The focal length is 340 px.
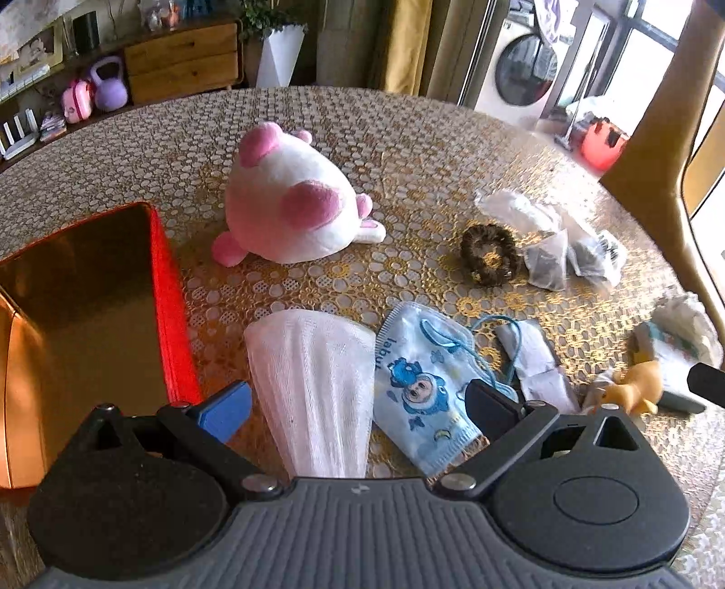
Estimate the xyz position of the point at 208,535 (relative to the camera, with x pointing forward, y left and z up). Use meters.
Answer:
(0.040, 0.024, -0.037)

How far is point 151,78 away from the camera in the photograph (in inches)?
40.36

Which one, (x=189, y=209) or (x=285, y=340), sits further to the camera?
(x=189, y=209)

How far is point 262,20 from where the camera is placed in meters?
1.05

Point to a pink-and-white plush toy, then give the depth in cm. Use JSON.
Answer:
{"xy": [290, 199], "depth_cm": 20.2}

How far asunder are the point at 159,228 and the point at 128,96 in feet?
4.96

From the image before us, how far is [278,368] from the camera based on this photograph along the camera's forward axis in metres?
0.19

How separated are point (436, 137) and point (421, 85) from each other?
126.8cm

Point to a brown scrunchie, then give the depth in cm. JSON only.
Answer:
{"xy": [489, 253], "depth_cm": 29.4}

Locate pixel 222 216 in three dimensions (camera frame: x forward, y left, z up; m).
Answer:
(0.293, 0.127, 0.080)

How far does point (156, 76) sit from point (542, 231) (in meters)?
1.58

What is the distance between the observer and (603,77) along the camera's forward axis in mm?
1619

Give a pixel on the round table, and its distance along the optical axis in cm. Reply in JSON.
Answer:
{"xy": [408, 136], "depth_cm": 42.5}

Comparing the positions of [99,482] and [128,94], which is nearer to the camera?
[99,482]

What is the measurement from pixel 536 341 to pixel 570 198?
0.29 meters

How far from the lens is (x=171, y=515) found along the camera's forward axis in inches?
1.66

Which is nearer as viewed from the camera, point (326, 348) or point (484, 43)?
point (326, 348)

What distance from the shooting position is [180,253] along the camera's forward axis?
0.861 ft

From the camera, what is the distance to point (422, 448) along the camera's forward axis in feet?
0.63

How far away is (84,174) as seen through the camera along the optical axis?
0.32m

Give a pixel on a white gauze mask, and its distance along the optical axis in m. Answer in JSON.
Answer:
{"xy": [313, 385], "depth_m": 0.189}
